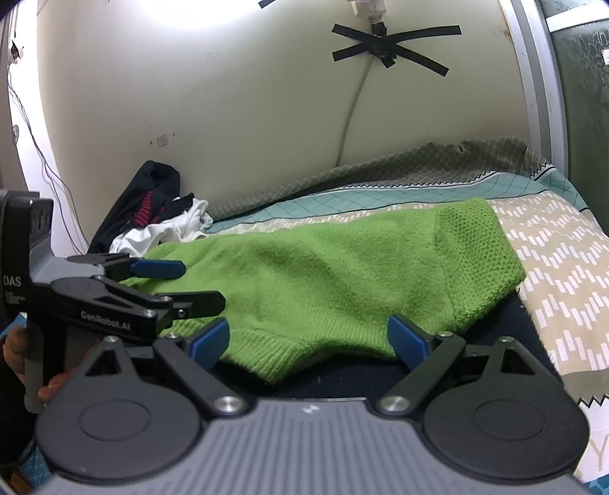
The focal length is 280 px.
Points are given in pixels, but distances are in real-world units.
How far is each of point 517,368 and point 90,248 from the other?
1.952 ft

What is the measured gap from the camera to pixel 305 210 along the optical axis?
456 millimetres

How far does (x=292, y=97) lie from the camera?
471mm

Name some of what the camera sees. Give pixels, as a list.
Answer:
- dark cloth (495,335)

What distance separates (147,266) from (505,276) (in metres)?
0.304

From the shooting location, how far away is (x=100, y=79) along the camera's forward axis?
49.3cm

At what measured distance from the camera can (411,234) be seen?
0.650 feet

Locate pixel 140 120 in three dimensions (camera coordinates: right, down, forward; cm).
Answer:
(-42.3, -33.4, 54.4)

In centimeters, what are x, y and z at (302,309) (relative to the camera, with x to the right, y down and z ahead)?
(-0.7, 3.5, 18.8)

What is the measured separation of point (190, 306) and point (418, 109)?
0.474 meters

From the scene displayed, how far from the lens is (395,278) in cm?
18.2

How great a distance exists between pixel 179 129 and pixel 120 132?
0.697 feet

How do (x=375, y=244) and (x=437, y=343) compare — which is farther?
(x=375, y=244)

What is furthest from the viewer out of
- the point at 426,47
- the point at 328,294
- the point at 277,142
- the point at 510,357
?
the point at 277,142

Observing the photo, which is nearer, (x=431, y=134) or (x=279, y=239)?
(x=279, y=239)

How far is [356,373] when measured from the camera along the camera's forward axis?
150 millimetres

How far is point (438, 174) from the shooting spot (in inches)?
17.01

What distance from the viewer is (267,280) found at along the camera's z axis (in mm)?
219
